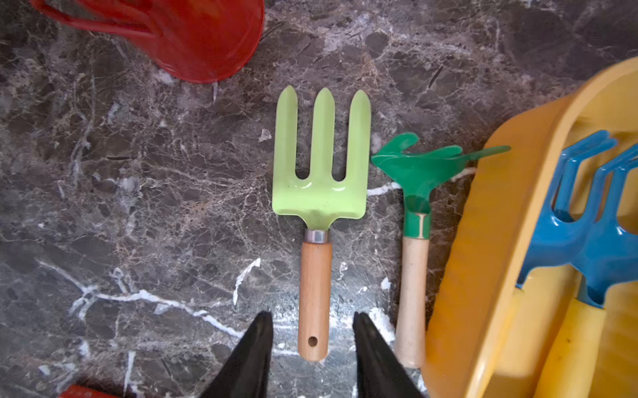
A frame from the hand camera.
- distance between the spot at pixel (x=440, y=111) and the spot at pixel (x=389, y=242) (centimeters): 10.0
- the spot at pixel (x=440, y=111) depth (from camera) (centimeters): 16.7
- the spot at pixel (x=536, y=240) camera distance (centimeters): 16.7
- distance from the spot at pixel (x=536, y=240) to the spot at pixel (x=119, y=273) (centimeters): 32.4
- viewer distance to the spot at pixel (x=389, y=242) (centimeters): 17.7
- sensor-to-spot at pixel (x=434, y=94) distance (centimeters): 16.5
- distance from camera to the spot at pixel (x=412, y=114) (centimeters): 16.7
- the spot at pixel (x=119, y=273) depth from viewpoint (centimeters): 17.8
